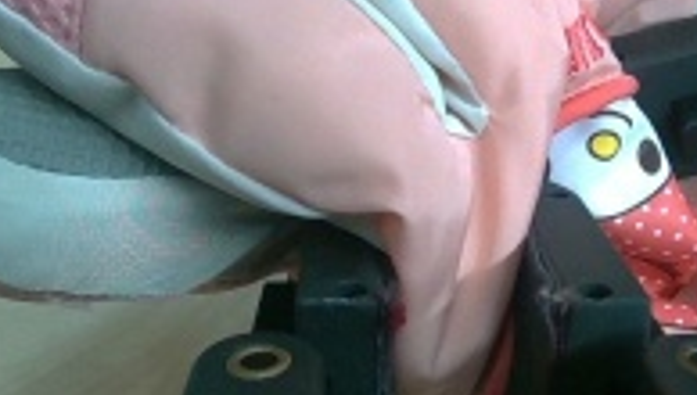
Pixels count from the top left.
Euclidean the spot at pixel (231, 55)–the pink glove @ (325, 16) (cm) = 1.0
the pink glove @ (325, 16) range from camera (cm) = 7.6
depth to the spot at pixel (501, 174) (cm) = 8.4
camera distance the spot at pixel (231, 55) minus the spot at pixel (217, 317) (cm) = -16.7
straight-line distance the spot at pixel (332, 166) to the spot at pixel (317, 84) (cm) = 0.8
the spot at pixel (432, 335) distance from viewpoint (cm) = 8.7
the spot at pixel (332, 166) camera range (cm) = 7.7
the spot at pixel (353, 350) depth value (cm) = 7.8
